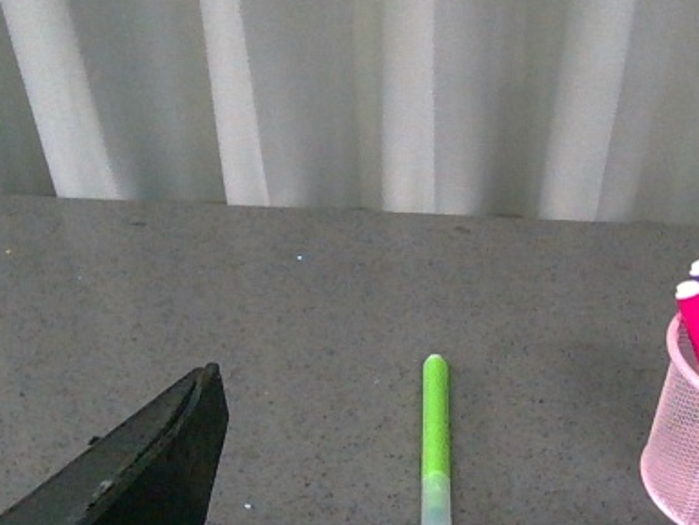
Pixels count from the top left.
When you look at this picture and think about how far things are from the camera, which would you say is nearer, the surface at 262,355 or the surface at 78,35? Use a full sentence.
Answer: Measured from the camera, the closer of the surface at 262,355 and the surface at 78,35 is the surface at 262,355.
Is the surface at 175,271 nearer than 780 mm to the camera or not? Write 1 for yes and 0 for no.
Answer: 1
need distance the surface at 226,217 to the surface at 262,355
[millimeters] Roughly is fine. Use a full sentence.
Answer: The segment joining the surface at 226,217 and the surface at 262,355 has a length of 205 mm.
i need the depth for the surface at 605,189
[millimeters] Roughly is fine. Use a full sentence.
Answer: The surface at 605,189 appears at a camera distance of 625 mm.
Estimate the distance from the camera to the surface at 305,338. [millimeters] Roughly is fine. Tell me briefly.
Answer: The depth at the surface at 305,338 is 516 mm.
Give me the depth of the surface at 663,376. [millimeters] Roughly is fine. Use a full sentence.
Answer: The surface at 663,376 lies at roughly 464 mm from the camera.
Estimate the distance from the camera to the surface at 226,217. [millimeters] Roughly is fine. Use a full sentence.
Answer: Seen from the camera, the surface at 226,217 lies at a depth of 671 mm.
